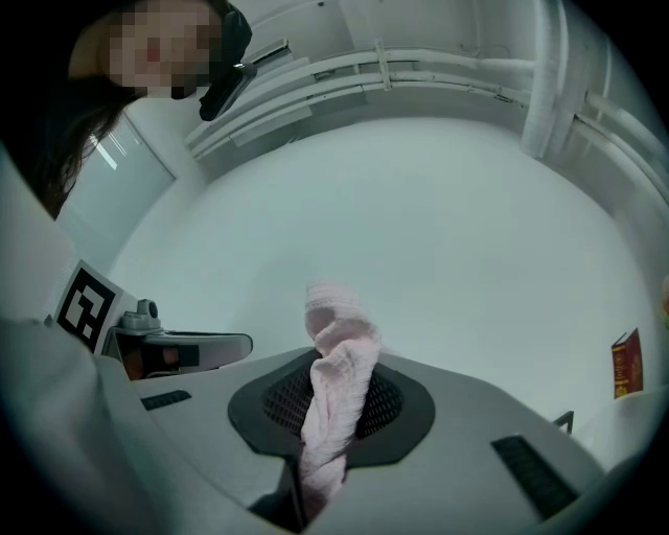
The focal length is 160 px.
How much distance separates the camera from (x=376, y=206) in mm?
433

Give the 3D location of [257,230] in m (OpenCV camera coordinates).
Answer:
(-0.283, -0.134, 0.529)

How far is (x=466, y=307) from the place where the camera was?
0.240 m

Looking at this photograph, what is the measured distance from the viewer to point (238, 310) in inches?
14.61

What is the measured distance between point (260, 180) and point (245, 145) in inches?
44.23

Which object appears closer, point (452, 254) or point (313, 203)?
point (452, 254)

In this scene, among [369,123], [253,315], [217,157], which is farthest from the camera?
[217,157]

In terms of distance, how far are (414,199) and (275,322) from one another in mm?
495

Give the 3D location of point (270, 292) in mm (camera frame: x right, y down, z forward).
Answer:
(-164, 62, 375)

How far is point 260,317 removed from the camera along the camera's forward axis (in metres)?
0.344

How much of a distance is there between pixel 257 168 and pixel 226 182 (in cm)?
35.7

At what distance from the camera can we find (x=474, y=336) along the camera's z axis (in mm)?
212

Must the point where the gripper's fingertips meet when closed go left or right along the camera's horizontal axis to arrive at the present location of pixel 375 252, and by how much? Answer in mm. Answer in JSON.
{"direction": "right", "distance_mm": 98}

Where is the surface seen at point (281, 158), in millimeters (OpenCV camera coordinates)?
(-366, -737, 910)

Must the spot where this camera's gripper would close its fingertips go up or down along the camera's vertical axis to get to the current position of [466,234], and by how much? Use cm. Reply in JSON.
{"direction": "up", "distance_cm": 13.3}

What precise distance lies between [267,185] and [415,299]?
2.722 feet

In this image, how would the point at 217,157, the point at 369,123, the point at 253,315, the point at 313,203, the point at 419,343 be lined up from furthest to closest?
1. the point at 217,157
2. the point at 369,123
3. the point at 313,203
4. the point at 253,315
5. the point at 419,343

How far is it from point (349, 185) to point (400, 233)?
0.938ft

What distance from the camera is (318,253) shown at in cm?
39.7

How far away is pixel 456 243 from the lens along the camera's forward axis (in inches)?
12.23

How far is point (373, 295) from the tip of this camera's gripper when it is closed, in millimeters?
214

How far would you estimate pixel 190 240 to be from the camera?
0.716 meters

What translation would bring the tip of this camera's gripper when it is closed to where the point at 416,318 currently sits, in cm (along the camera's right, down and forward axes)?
(15.2, 3.9, 15.4)

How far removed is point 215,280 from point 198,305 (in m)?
0.109

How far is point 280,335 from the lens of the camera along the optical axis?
309mm

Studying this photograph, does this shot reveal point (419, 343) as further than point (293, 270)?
No

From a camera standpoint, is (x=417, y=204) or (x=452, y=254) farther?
(x=417, y=204)
